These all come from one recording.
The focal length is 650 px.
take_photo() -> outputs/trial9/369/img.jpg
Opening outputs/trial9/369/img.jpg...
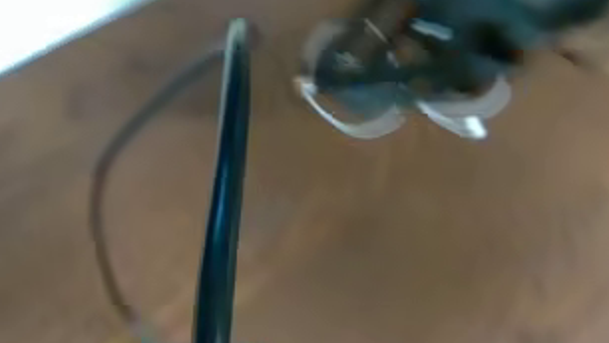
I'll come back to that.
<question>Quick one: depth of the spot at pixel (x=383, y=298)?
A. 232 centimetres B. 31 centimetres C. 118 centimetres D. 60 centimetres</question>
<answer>D</answer>
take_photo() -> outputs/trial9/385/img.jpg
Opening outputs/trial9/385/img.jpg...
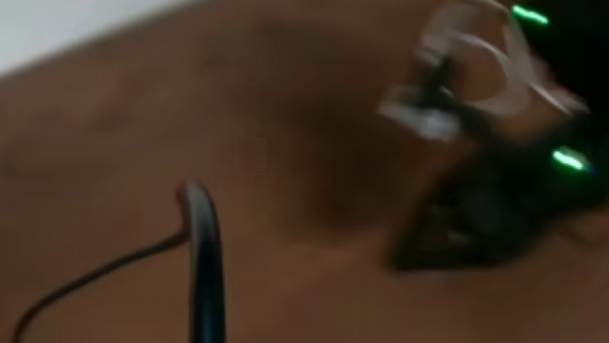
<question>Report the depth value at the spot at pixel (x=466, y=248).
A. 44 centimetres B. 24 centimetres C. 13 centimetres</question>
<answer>A</answer>
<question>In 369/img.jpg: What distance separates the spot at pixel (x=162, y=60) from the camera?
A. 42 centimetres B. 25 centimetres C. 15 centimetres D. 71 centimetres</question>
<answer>D</answer>
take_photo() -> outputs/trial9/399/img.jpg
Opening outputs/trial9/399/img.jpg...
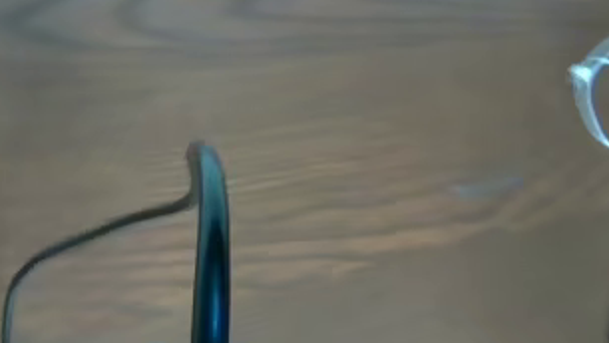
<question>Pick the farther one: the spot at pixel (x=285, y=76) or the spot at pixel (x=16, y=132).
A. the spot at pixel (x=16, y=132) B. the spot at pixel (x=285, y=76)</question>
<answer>B</answer>
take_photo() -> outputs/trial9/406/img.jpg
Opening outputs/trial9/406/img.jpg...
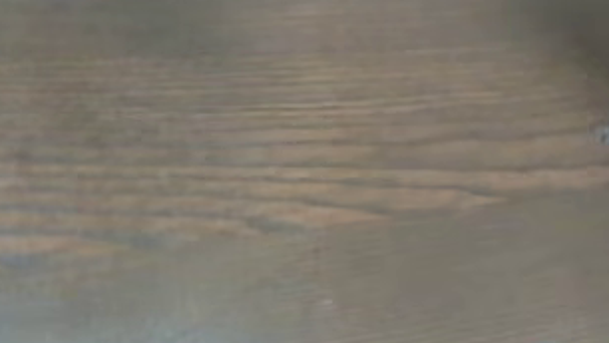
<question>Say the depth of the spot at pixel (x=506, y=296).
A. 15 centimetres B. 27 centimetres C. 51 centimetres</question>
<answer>C</answer>
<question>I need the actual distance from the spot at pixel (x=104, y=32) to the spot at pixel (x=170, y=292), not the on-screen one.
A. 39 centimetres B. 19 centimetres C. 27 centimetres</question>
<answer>B</answer>
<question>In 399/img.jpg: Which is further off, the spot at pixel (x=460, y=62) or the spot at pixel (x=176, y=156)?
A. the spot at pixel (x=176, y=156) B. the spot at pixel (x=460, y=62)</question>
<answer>B</answer>
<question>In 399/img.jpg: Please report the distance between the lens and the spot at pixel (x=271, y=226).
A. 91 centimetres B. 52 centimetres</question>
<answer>B</answer>
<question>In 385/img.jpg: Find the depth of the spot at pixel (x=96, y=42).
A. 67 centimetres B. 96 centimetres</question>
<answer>A</answer>
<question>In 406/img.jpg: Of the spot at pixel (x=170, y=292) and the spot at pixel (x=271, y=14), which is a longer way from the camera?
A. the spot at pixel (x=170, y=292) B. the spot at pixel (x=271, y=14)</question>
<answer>B</answer>
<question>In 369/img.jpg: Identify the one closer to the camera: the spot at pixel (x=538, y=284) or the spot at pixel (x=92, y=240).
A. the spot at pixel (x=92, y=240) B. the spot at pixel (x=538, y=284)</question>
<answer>A</answer>
